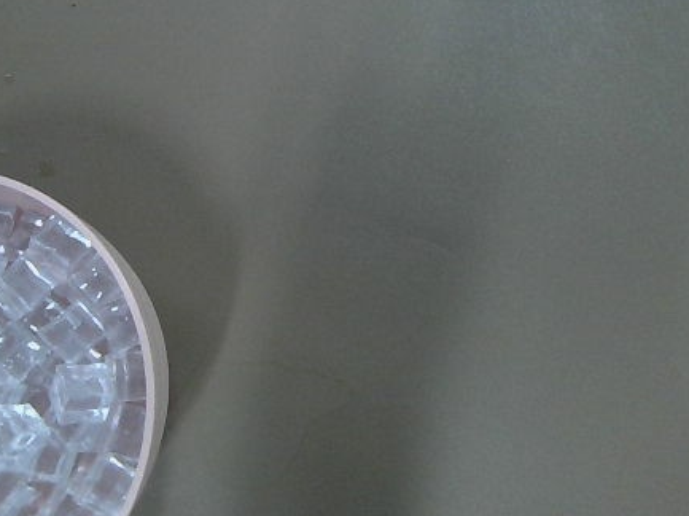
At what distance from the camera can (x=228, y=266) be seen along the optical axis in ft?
1.31

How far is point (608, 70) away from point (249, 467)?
0.914 feet

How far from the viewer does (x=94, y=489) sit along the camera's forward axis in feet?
1.14

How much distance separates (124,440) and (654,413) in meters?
0.26

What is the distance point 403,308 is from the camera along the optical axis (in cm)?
38.7

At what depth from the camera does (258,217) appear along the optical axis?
15.66 inches

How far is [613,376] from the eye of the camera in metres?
0.37

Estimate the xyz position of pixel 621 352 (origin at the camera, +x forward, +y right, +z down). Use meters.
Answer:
(0.373, 0.137, 0.047)

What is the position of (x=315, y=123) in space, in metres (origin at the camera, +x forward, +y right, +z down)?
(0.396, -0.016, -0.073)

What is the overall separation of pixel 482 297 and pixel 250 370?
0.13 metres

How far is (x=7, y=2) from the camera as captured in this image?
0.42 meters

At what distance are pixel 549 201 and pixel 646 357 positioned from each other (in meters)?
0.09

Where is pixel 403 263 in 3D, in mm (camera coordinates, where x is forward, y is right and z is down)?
(388, 31, 3)

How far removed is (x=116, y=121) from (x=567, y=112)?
24.6 cm

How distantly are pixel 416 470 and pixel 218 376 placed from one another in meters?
0.11

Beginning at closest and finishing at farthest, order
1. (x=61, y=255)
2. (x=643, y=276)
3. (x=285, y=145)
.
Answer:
(x=61, y=255), (x=643, y=276), (x=285, y=145)

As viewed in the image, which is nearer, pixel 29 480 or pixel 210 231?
pixel 29 480

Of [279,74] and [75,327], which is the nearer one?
[75,327]

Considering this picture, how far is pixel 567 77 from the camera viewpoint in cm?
38.0

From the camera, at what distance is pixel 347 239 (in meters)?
0.39

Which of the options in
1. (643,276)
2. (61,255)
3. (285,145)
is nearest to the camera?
(61,255)

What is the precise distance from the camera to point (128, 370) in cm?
34.7

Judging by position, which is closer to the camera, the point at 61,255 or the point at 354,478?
the point at 61,255
